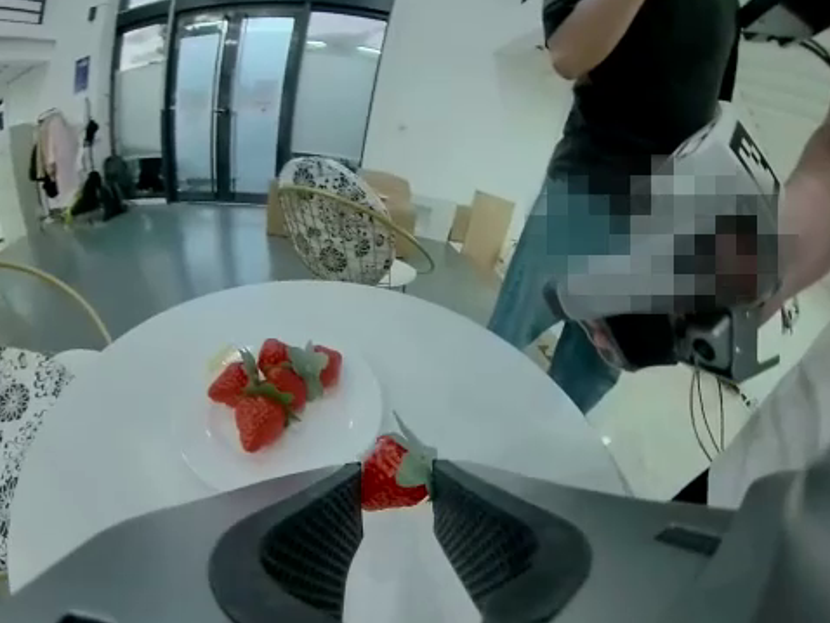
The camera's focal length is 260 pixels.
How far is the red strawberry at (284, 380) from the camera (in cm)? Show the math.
Real span ≈ 3.4 cm
Edges: (273, 366), (304, 403)
Span in pixels = √((304 - 273)² + (403 - 366)²) = 48 px
Depth = focal length · real span / span in pixels = 260 · 3.4 / 48 = 18.4 cm
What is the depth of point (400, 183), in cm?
249.4
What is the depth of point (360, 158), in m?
2.82
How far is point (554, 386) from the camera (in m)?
0.27
